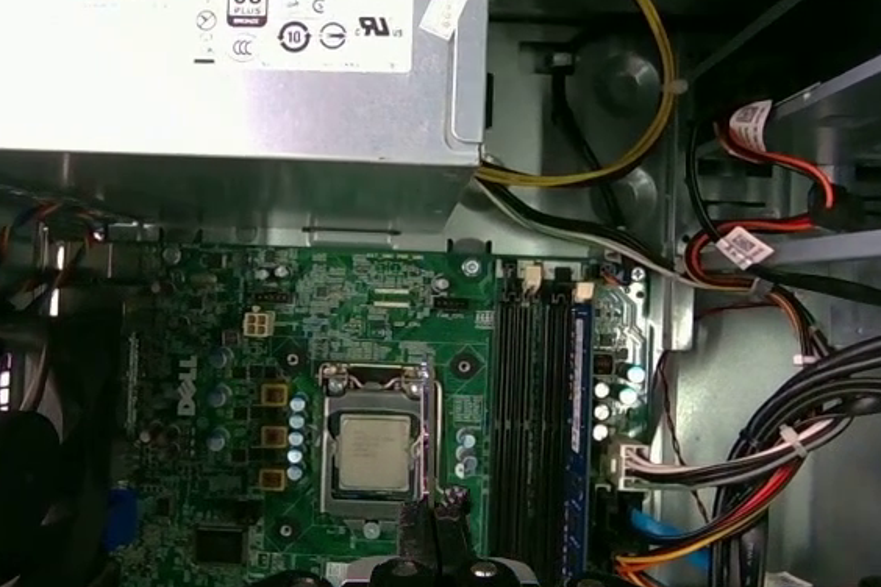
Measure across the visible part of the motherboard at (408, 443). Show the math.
Real size: about 19.9 cm
Edge pixels: (123, 433), (590, 450)
Size in the image = sqrt((590 - 123)^2 + (450 - 433)^2) = 467 px
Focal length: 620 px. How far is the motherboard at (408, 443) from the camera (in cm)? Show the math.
Depth = focal length * real size / size in the image = 620 * 19.9 / 467 = 26.4 cm
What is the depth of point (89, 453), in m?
0.22
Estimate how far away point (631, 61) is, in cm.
28.3
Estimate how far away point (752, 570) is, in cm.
21.4
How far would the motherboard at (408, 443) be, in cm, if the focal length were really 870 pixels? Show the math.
Depth = focal length * real size / size in the image = 870 * 19.9 / 467 = 37.1 cm
